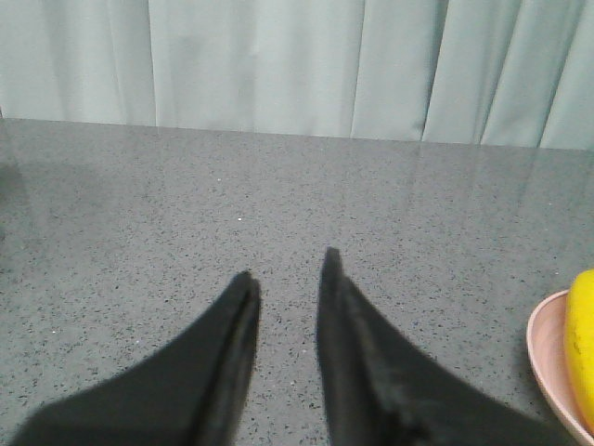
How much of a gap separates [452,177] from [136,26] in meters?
0.501

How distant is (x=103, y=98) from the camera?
727mm

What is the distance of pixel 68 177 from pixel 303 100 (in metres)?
0.356

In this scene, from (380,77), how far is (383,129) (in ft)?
0.278

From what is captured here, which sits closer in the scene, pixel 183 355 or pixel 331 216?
pixel 183 355

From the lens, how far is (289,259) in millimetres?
440

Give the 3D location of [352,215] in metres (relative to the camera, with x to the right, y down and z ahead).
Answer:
(0.062, 0.015, 0.521)

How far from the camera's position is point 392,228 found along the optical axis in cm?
50.0

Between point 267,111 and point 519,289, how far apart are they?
1.511 feet

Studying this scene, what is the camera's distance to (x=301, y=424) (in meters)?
0.287

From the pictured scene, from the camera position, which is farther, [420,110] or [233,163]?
[420,110]

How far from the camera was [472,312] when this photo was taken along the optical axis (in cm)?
38.5

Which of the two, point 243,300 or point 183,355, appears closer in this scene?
point 183,355

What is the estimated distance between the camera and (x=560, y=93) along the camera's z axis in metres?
0.704

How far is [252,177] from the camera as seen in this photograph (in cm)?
59.7

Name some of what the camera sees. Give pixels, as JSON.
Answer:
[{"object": "banana", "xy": [583, 344]}]

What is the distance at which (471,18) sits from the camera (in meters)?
0.649

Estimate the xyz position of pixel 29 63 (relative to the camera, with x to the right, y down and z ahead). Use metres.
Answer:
(-0.411, -0.212, 0.702)
